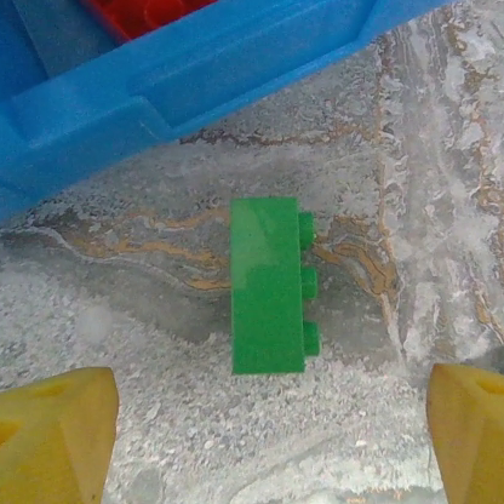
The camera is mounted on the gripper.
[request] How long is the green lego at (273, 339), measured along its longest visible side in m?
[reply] About 0.047 meters
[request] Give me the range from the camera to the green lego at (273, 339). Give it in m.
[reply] About 0.126 meters
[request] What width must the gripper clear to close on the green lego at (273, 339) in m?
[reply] About 0.024 meters
